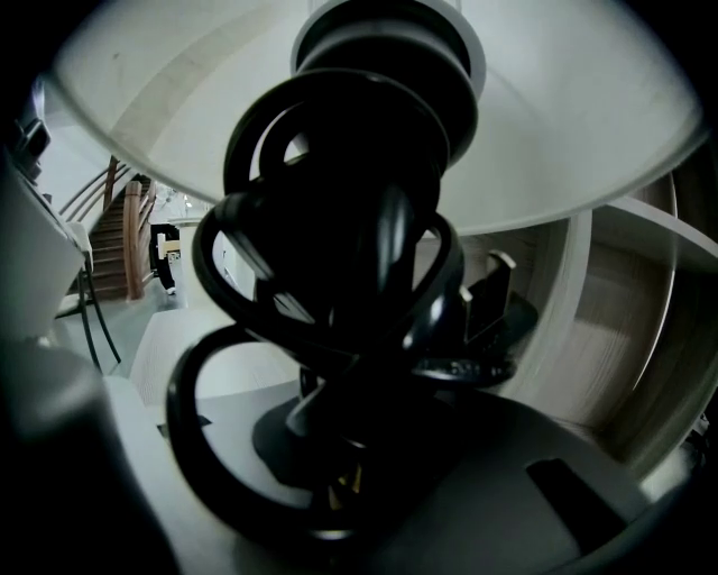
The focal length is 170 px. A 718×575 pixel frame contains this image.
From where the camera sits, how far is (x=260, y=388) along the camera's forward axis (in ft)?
0.66

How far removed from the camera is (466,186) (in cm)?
19.7

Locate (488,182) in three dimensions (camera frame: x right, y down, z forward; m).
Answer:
(0.172, -0.142, 0.176)

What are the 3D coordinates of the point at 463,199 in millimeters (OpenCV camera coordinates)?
(146, -125, 204)

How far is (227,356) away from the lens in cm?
24.6

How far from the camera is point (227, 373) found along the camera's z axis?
0.21 m

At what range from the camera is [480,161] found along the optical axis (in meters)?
0.18

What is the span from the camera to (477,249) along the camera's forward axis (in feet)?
0.69

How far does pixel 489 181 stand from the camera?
0.17 metres

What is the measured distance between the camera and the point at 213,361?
0.23 m

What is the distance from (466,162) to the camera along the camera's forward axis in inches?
7.42

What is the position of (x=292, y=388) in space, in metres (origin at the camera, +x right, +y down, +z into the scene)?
(-0.099, 0.145, 0.211)
